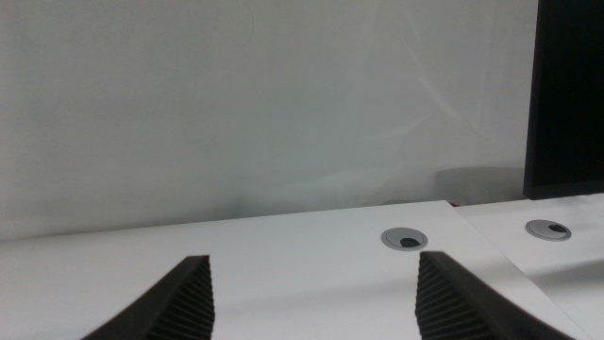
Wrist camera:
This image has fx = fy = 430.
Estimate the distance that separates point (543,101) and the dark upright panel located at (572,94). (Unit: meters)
I'd say 0.031 meters.
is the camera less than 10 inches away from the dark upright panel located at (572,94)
no
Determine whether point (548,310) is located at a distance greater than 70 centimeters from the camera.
no
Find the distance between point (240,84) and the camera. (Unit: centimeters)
It's 56.7 centimeters away.
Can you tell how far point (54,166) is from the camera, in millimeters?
It's roughly 546 millimeters from the lens.
